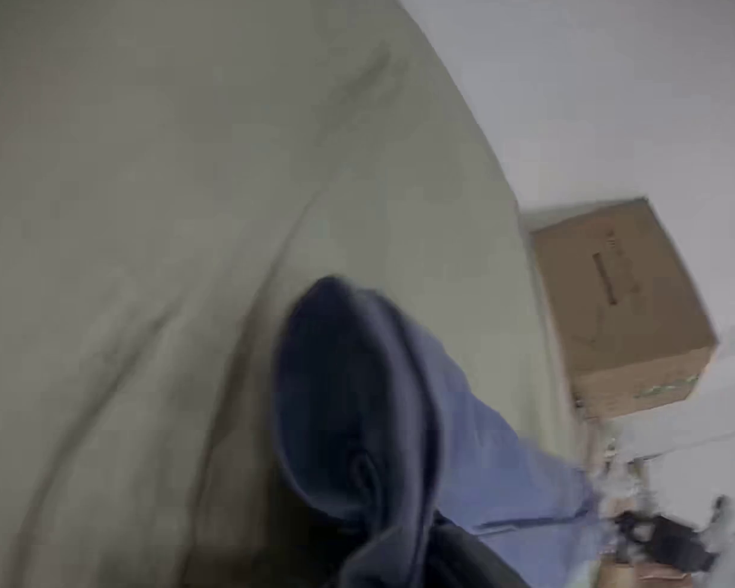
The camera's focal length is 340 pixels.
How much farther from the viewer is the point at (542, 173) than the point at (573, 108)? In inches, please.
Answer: 8.2 inches.
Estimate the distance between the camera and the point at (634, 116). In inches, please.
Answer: 28.5 inches.
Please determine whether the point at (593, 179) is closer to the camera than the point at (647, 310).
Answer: No.
